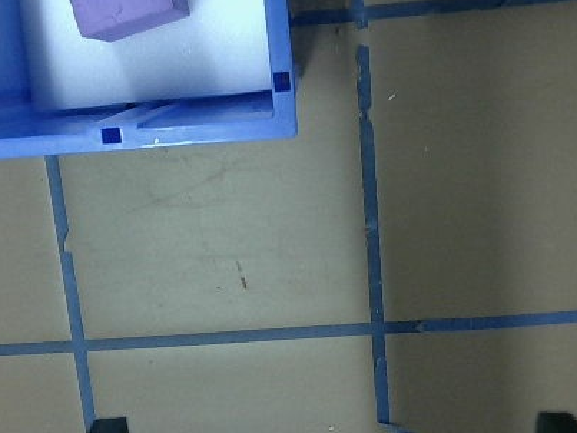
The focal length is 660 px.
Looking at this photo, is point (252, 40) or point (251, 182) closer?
point (252, 40)

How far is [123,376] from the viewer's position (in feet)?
1.804

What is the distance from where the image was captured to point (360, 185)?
19.71 inches

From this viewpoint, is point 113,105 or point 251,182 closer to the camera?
point 113,105

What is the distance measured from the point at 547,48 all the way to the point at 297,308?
268mm

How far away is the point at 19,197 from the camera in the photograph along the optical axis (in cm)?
51.7

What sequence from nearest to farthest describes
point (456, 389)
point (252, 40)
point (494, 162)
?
point (252, 40)
point (494, 162)
point (456, 389)

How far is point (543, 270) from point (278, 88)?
27.8 centimetres

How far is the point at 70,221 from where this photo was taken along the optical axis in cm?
52.0

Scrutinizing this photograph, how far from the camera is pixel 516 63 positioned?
0.473 m

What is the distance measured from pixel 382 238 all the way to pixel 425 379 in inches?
4.79

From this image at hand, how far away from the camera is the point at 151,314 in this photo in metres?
0.535

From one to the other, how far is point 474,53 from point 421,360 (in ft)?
0.787

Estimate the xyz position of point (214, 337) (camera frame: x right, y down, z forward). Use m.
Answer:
(-0.060, 0.098, 0.538)

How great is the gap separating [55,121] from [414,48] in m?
0.255

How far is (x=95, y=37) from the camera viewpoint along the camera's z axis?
0.410m

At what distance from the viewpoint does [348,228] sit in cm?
50.9

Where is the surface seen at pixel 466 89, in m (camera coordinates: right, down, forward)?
(0.129, -0.092, 0.479)

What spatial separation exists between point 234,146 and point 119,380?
21.9 cm

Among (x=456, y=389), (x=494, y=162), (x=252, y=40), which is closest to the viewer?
(x=252, y=40)

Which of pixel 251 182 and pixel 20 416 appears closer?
pixel 251 182

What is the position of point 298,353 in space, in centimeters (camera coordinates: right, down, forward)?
(0.8, 11.0, 53.7)

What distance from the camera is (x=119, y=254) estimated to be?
52.4 centimetres
